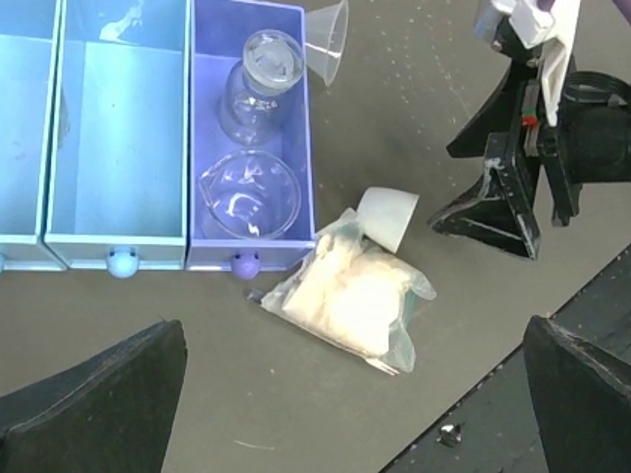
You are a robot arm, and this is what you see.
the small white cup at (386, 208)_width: 0.04 m
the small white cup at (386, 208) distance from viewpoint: 0.42 m
